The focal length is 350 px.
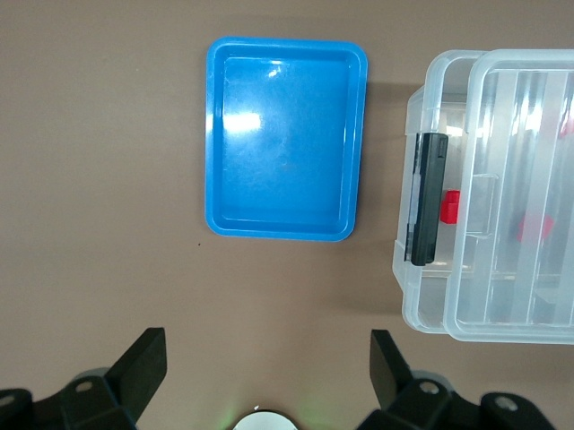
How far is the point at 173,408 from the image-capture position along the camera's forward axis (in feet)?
2.376

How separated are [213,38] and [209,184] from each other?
0.247 metres

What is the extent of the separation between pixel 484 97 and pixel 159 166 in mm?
518

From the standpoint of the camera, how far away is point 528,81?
1.387ft

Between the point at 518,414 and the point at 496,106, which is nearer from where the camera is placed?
the point at 518,414

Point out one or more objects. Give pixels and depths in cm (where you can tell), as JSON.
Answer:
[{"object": "blue tray", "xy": [214, 135], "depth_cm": 59.2}, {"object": "red block", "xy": [451, 205], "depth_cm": 59.3}, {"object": "box", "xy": [421, 305]}]

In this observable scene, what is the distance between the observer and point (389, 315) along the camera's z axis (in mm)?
674

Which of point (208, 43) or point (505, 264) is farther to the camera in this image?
point (208, 43)

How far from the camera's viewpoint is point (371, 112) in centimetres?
59.9

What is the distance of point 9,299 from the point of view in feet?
2.229

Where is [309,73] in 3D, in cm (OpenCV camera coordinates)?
(3.4, -24.6, 58.8)

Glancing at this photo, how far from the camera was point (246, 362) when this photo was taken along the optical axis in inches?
27.56

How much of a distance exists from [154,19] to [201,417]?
0.769 m

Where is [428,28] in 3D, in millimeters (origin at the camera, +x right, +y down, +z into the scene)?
(229, -316, 571)

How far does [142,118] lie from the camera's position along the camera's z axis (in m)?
0.609

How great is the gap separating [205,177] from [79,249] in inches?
11.47

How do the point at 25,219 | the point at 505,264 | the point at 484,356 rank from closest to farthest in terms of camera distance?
the point at 505,264, the point at 25,219, the point at 484,356

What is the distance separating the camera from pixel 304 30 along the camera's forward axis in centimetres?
57.6
